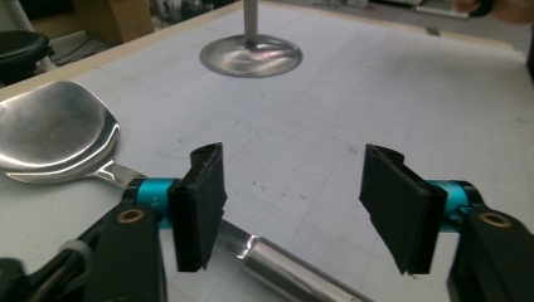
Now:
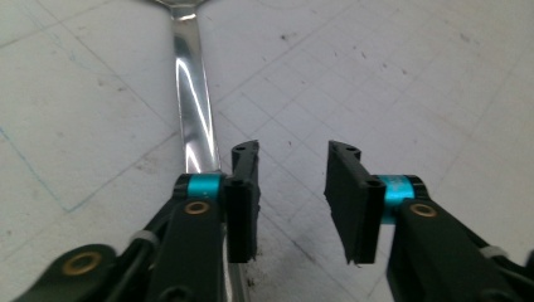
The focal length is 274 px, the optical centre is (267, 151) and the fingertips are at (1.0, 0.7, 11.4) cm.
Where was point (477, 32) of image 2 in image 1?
[362, 142]
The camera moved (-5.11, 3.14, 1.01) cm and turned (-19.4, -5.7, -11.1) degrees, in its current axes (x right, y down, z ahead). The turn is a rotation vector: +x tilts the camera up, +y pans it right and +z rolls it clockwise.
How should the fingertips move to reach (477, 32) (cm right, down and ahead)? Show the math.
Same point in image 1: (362, 142)
Lens distortion: small
With the camera's turn undone = (362, 142) rotated by (19.4, 5.7, 11.1) degrees = (410, 66)
Disparity in x = 410 - 477 = -67 px
Pixels from centre = 410 - 267 = 143 px
Depth = (focal length * move right - pixels from centre * move ahead) / disparity = (274 * (-5.11) - 143 * 1.01) / (-67) = (-1400.14 - 144.43) / (-67) = -1544.57 / (-67) = 23.1 cm
Right of the camera: about 18.0 cm
Down from the camera: about -10.1 cm
Offset = (right, down, depth) - fingertips = (18.0, -10.1, 23.1) - (1.0, 0.7, 11.4) = (17.0, -10.8, 11.7) cm
Between the fingers? no
